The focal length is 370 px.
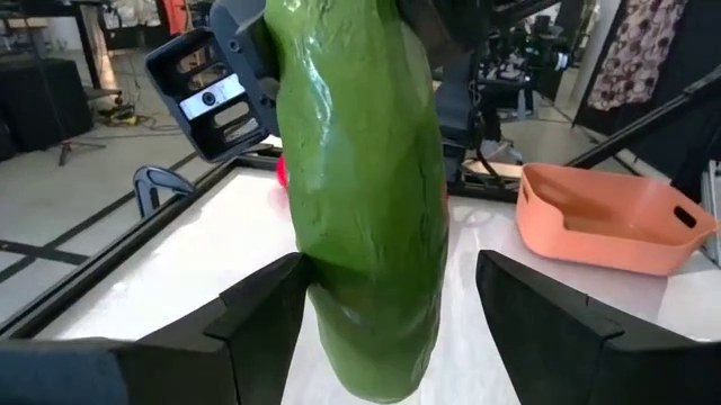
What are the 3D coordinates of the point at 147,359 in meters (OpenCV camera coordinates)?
(-0.023, 0.016, 0.039)

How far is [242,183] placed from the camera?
58.5 cm

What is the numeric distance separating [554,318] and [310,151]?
0.064 m

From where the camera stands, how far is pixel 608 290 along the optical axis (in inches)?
16.42

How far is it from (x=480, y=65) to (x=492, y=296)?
0.520 meters

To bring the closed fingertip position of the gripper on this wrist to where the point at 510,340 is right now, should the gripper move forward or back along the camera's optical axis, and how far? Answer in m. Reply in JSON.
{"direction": "back", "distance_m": 0.023}

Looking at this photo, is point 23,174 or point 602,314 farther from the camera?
point 23,174

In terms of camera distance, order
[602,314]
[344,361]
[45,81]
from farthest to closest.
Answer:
[45,81] → [344,361] → [602,314]

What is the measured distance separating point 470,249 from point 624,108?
3627 millimetres

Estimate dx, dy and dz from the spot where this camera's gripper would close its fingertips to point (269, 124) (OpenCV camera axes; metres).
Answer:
(-0.050, -0.054, 0.049)

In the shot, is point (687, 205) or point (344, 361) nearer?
point (344, 361)

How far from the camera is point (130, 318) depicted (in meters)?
0.332

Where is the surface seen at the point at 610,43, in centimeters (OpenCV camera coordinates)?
(223.2, -146.6, 325.8)

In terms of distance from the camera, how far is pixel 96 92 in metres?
3.256

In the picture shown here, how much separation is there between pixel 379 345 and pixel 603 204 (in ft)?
1.750

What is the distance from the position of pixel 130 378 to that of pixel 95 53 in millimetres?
4299

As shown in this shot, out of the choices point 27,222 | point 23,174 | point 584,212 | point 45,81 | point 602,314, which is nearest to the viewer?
point 602,314

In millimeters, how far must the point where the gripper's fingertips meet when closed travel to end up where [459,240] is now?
398

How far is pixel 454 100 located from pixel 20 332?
1.784ft

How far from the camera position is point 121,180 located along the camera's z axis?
233.3 centimetres

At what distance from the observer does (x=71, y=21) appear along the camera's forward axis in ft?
10.323

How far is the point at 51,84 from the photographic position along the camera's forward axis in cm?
260.7

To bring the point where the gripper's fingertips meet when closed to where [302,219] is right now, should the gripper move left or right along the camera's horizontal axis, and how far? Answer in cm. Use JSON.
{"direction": "left", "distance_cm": 2.7}

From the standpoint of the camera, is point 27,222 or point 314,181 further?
point 27,222

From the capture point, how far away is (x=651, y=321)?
378 mm

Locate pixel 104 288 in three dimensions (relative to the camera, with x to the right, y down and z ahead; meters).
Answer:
(-0.259, 0.083, 0.362)

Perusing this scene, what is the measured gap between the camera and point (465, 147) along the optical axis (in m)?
0.574
